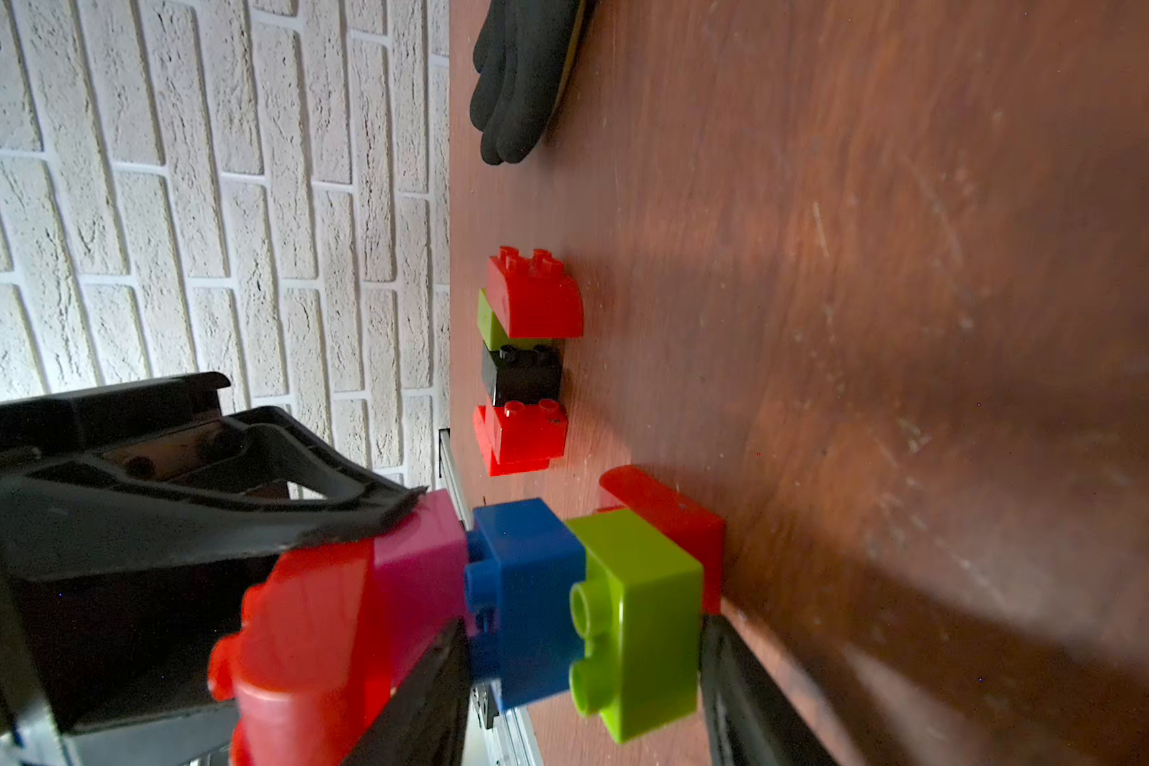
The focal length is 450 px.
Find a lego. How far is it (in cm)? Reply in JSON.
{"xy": [526, 552], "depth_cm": 9.7}
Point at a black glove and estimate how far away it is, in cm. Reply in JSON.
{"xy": [526, 45], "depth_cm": 16.5}
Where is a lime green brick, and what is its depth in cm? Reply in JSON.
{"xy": [636, 599], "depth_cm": 8.7}
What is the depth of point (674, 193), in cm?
11.7
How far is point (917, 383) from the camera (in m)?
0.067
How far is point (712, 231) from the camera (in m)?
0.105
